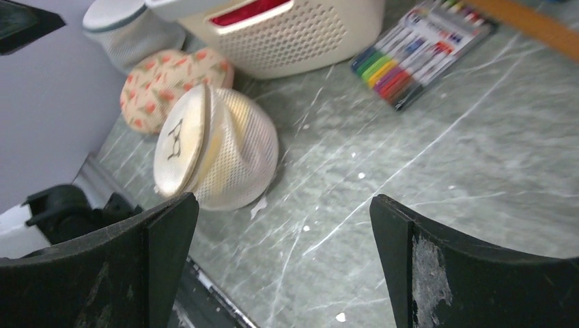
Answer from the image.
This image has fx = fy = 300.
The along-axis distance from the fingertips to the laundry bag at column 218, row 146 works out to 0.156 m.
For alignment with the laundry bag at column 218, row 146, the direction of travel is left.
